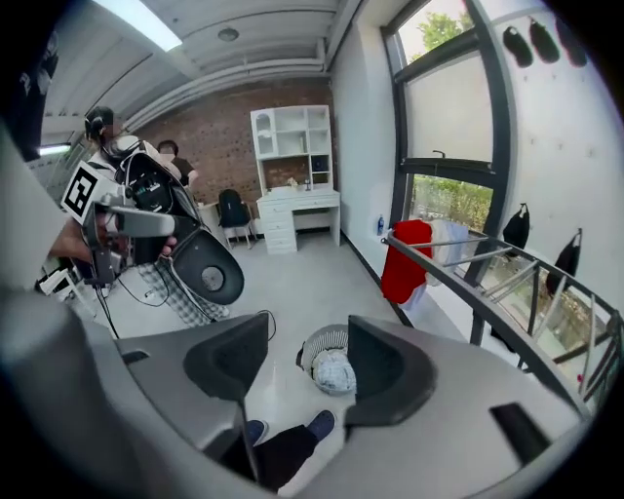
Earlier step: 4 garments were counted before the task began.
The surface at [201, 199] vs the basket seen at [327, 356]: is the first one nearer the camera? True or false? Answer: False
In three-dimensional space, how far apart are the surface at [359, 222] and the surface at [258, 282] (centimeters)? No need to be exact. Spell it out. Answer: One hundred thirty-one centimetres
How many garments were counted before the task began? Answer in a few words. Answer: 4 garments
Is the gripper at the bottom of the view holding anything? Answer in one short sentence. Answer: No, its jaws are open and nothing is held between them.
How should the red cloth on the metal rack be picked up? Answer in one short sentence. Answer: Pinch it gently and lift it clear of the bars so it doesn't snag.
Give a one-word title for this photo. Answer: Laundry
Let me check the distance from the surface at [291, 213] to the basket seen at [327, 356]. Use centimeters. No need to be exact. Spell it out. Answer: One hundred fifty-one centimetres
